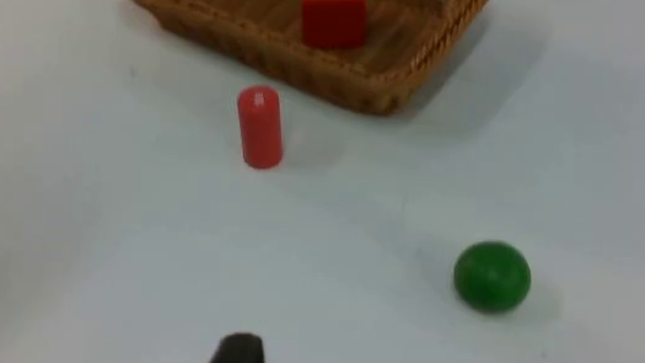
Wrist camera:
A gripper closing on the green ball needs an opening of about 4.4 cm.
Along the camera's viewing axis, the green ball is 43.7 cm out.
